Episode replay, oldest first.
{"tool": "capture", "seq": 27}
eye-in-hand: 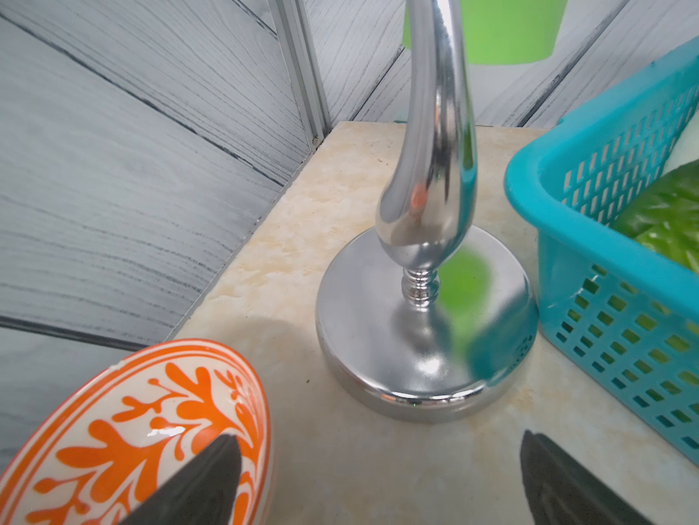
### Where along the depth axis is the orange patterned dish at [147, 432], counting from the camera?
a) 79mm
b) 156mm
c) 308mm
b)

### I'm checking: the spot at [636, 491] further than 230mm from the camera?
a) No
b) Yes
a)

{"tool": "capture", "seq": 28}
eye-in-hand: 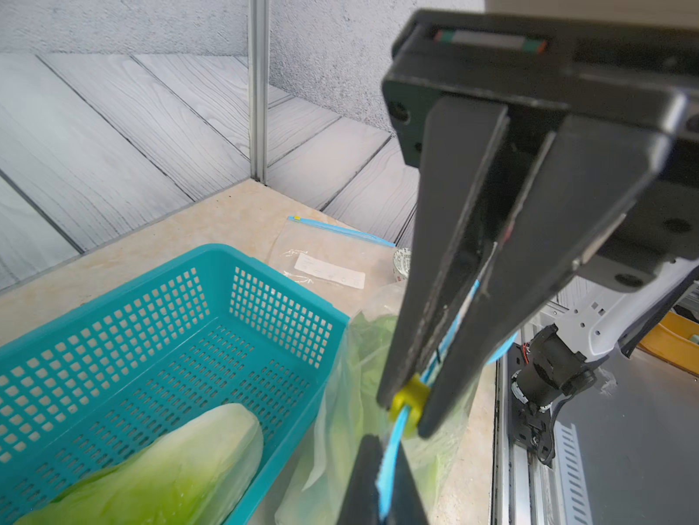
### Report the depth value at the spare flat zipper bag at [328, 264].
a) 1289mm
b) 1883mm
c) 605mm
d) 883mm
c)

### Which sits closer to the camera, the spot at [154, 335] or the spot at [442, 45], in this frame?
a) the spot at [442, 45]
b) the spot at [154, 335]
a)

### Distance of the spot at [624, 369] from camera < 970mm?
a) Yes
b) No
a)

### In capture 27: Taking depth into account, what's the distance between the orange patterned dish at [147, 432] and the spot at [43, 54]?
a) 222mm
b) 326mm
a)

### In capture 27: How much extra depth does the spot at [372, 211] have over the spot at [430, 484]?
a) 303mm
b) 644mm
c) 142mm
c)

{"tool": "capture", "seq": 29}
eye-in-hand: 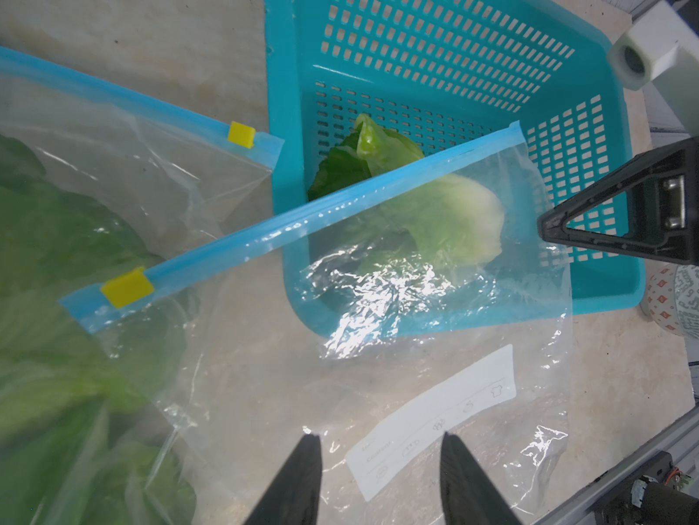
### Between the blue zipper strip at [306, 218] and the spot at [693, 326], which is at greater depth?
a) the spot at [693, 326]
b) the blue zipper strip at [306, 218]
a)

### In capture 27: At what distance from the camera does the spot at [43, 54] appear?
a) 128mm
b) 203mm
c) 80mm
b)

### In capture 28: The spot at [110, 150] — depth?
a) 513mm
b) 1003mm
a)

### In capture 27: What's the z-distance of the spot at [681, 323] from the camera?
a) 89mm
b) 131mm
a)

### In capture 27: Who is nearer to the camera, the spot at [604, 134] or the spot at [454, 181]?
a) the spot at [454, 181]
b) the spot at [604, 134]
a)

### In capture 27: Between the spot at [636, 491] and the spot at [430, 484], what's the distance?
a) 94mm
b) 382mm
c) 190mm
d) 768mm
a)

